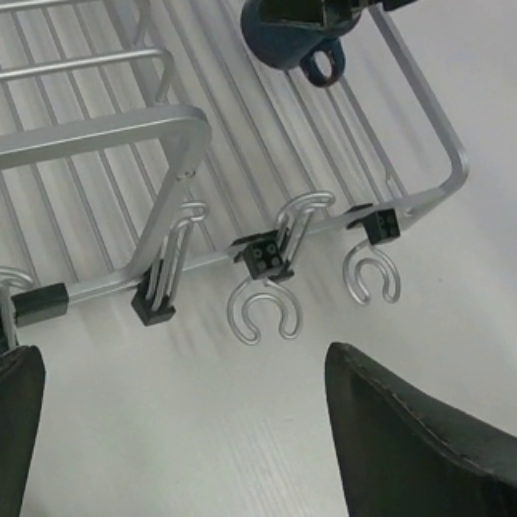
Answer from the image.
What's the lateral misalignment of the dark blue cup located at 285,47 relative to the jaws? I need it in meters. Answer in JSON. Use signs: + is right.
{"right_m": 0.074}
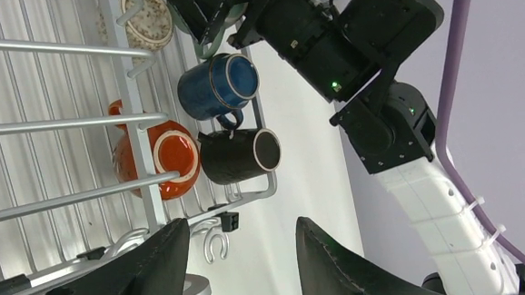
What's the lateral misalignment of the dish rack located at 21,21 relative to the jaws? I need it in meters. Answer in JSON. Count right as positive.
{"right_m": -0.217}
